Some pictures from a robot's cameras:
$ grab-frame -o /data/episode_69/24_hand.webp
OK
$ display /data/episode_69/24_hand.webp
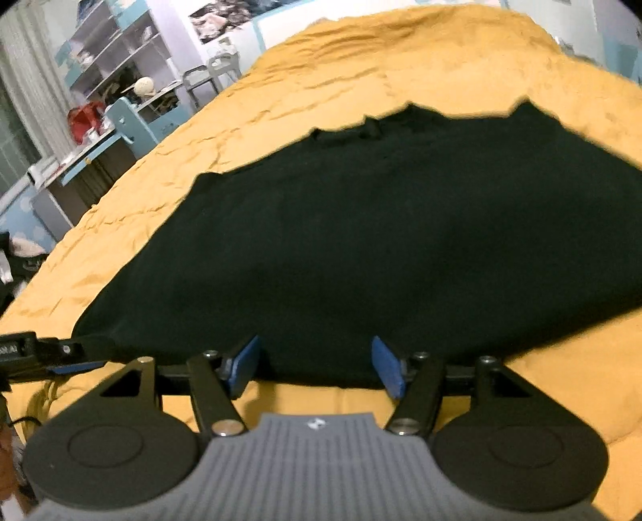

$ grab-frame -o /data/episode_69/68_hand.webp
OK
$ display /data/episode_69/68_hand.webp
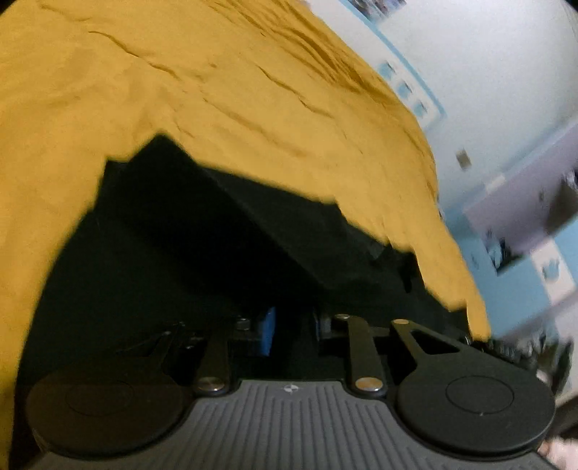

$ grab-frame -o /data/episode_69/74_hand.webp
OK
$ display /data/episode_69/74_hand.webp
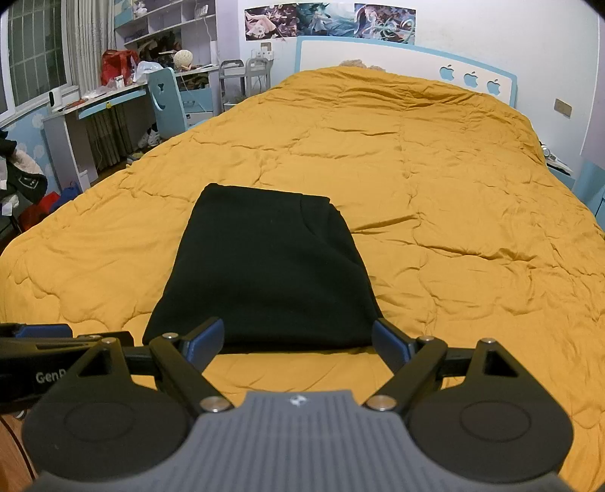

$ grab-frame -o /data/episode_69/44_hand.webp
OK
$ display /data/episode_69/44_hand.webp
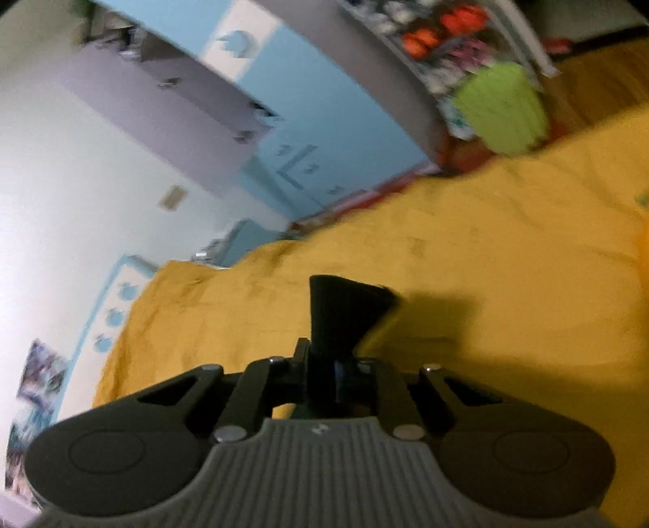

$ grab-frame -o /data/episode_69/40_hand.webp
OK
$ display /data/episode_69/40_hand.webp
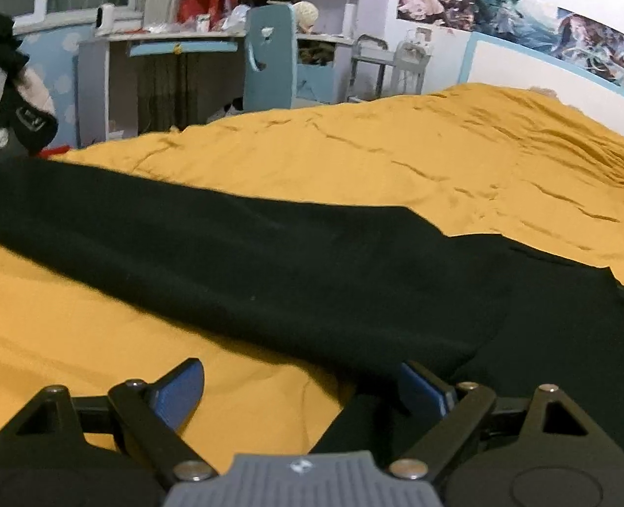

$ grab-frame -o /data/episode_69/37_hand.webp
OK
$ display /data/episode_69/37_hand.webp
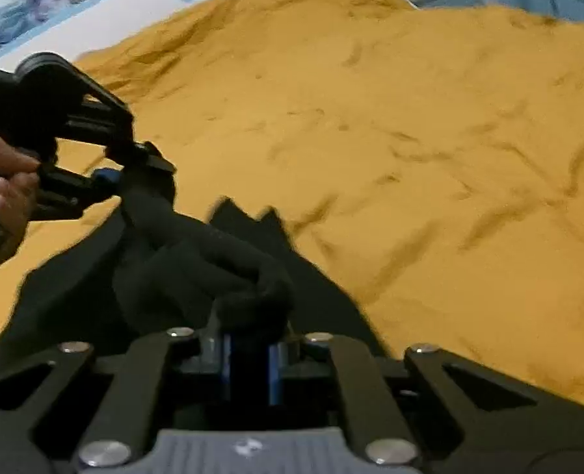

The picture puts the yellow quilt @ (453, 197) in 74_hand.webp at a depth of 607 mm.
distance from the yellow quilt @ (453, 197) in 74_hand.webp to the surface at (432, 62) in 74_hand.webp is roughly 1450 mm
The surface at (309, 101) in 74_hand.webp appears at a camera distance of 1330 mm.
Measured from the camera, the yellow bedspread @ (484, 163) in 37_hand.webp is 359 mm away.
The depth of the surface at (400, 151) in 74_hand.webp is 851 mm.
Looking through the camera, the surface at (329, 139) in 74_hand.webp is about 912 mm away.
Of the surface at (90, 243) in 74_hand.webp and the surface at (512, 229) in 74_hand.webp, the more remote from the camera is the surface at (512, 229) in 74_hand.webp.
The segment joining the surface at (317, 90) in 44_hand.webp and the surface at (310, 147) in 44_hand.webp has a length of 317 mm.
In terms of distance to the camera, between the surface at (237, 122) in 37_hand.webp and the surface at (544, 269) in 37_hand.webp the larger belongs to the surface at (237, 122) in 37_hand.webp.
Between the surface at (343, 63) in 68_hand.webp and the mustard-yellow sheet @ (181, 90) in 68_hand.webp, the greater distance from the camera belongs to the surface at (343, 63) in 68_hand.webp.
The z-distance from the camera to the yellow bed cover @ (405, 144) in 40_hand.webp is 627 mm.
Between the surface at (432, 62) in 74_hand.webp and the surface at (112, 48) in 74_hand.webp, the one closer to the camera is the surface at (432, 62) in 74_hand.webp.
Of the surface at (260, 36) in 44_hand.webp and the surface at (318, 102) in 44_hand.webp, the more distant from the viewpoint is the surface at (318, 102) in 44_hand.webp.
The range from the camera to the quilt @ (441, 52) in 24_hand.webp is 817 mm.
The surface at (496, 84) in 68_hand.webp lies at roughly 1231 mm from the camera.
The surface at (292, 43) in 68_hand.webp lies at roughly 905 mm from the camera.
